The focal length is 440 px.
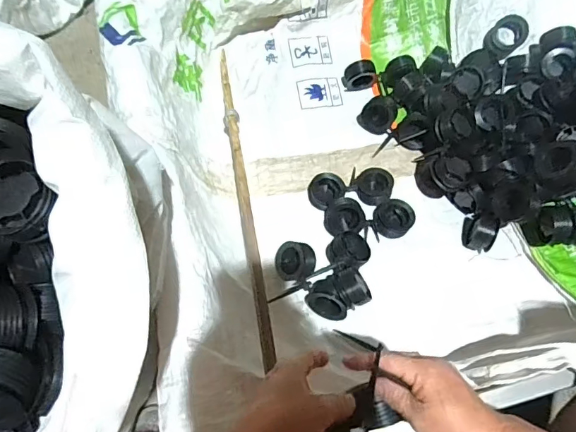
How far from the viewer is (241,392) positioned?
467 mm

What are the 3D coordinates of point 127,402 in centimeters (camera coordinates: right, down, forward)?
(-10.4, 12.0, 28.2)

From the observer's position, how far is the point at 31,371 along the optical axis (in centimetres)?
31.6

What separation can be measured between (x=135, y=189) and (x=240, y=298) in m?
0.224

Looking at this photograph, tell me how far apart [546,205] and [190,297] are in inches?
21.23

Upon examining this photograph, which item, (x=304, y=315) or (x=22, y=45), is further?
(x=304, y=315)

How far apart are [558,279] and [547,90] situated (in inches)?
12.72

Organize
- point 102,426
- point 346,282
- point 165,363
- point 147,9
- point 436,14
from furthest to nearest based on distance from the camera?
point 436,14 > point 147,9 > point 346,282 > point 165,363 > point 102,426

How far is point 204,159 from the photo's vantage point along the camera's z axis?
28.79 inches

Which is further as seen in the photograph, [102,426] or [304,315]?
[304,315]

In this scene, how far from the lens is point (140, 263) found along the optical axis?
11.87 inches

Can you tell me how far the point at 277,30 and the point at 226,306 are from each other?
576mm

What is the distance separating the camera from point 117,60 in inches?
25.11

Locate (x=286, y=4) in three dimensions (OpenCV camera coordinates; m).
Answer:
(-0.003, -0.393, 0.811)

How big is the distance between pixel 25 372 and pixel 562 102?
0.814 meters

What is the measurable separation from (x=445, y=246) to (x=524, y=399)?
0.275 meters

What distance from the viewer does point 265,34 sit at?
33.69 inches

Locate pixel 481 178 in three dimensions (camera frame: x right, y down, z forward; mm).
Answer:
(304, -59, 686)

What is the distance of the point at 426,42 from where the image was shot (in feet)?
2.804

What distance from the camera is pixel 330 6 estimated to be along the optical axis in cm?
85.6

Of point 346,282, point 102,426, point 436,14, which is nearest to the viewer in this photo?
point 102,426

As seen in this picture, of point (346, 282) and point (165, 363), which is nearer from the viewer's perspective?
point (165, 363)

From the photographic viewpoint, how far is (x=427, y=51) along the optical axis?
0.855 metres
